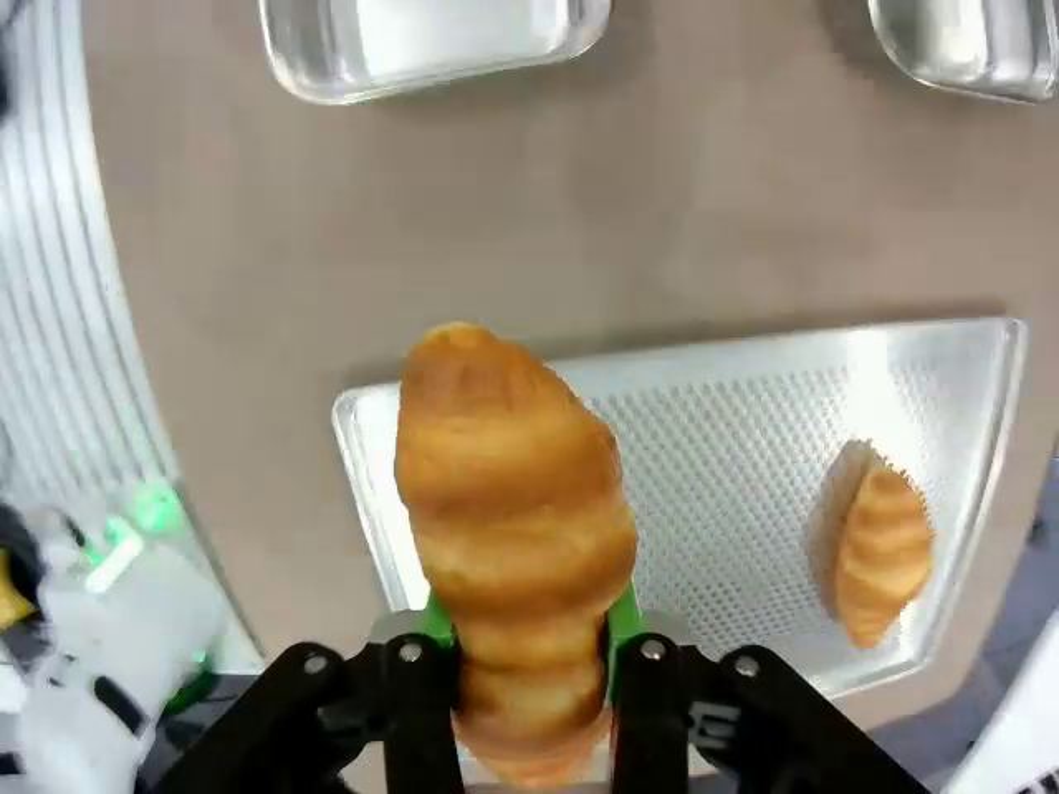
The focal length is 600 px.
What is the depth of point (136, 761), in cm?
34.2
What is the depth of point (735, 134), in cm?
24.6
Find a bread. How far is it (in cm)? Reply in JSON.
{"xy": [508, 467], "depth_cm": 10.3}
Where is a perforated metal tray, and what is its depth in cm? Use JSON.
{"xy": [733, 430], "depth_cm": 30.8}
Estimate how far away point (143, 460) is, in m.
0.46
